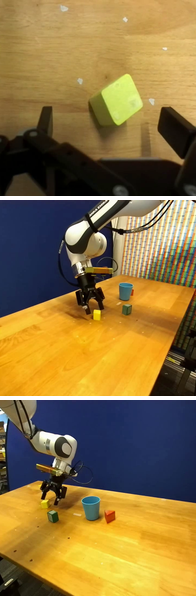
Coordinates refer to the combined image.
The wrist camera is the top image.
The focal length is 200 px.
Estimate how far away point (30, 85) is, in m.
0.165
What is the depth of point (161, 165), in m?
0.092
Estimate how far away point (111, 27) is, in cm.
18.8
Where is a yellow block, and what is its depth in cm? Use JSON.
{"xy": [121, 99], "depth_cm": 14.6}
